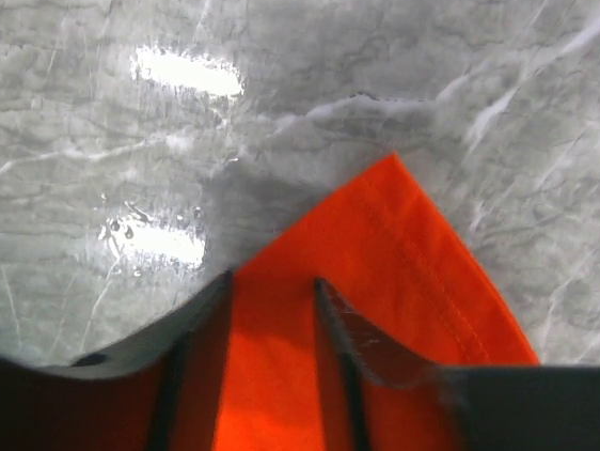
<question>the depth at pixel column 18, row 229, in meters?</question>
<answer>About 0.143 metres.</answer>
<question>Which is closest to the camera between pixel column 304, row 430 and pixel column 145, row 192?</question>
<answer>Pixel column 145, row 192, I think.</answer>
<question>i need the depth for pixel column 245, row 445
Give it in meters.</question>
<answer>It's roughly 0.171 metres from the lens.</answer>
